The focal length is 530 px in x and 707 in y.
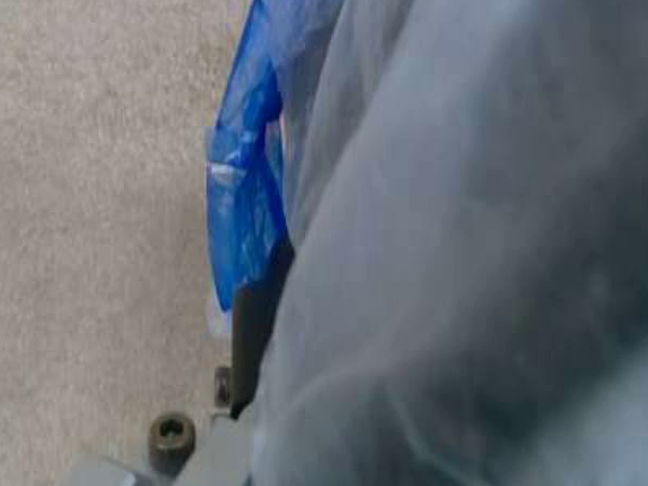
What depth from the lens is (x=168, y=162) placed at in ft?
1.21

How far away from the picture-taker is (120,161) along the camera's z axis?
1.171 feet

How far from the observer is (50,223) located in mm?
345

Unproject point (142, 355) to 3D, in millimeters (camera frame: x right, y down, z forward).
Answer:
(-135, 63, 376)

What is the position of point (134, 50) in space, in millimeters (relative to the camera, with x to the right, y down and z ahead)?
(-131, -100, 352)

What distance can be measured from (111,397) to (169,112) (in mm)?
162

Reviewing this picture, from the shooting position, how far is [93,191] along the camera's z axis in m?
0.35

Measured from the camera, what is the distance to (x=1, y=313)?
33.7cm

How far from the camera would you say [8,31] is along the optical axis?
32.3 cm

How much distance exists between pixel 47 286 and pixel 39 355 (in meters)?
0.04

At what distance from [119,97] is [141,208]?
6.0cm

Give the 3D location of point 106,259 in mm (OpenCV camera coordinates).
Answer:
(-157, 9, 361)

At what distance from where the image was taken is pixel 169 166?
36.9 centimetres

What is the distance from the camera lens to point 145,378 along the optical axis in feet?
1.24

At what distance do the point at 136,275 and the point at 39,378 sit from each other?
0.291 feet

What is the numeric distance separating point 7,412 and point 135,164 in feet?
0.53

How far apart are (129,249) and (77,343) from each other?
64mm

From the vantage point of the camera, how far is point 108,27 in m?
0.34
